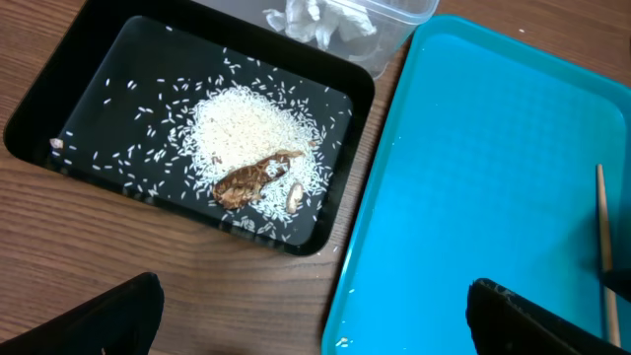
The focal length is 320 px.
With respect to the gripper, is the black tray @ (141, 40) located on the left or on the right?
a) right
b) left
b) left

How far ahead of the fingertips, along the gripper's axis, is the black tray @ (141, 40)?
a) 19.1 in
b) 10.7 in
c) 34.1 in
b) 10.7 in

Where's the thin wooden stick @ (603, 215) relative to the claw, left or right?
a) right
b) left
a) right

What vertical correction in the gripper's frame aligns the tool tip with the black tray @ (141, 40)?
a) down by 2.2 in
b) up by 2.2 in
b) up by 2.2 in

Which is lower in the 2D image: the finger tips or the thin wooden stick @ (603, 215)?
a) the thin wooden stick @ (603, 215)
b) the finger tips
b) the finger tips

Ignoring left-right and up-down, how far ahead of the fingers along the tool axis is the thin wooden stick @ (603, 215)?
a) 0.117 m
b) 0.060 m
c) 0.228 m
c) 0.228 m

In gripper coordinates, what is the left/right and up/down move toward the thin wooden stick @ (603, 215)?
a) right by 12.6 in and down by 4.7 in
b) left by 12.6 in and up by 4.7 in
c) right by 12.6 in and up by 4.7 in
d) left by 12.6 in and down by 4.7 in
a) right by 12.6 in and down by 4.7 in

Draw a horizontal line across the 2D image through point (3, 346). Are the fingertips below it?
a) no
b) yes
a) no

